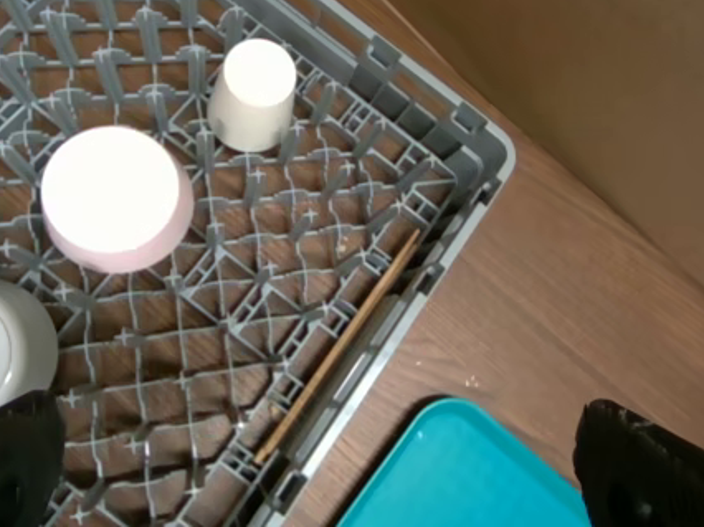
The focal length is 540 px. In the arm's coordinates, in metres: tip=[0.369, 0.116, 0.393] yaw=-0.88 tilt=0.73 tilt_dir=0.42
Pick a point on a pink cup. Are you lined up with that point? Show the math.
Pink cup: at (116, 185)
Where the gripper would land, going straight down: (214, 373)
Error right in the image ~ -0.082 m
Error up in the image ~ 0.136 m
Image right, in the arm's axes = (cos(yaw), sin(yaw)) = (cos(-0.88), sin(-0.88)) = (0.637, -0.771)
Image up, in the arm's axes = (-sin(yaw), cos(yaw)) = (0.771, 0.637)
Move = error right * image right + error up * image up = -0.082 * (0.637, -0.771) + 0.136 * (0.771, 0.637) = (0.053, 0.150) m
Target = tip + move = (0.369, 0.116) + (0.053, 0.150) = (0.422, 0.266) m
Length of the move = sqrt(0.053**2 + 0.150**2) = 0.159 m
Lined up (within 0.02 m)? 0.159 >= 0.02, so no
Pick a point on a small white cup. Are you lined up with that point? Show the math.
Small white cup: at (252, 98)
Where the gripper would land, going straight down: (214, 373)
Error right in the image ~ 0.013 m
Error up in the image ~ 0.209 m
Image right, in the arm's axes = (cos(yaw), sin(yaw)) = (cos(-0.88), sin(-0.88)) = (0.637, -0.771)
Image up, in the arm's axes = (-sin(yaw), cos(yaw)) = (0.771, 0.637)
Move = error right * image right + error up * image up = 0.013 * (0.637, -0.771) + 0.209 * (0.771, 0.637) = (0.169, 0.123) m
Target = tip + move = (0.369, 0.116) + (0.169, 0.123) = (0.538, 0.239) m
Length of the move = sqrt(0.169**2 + 0.123**2) = 0.209 m
Lined up (within 0.02 m)? 0.209 >= 0.02, so no
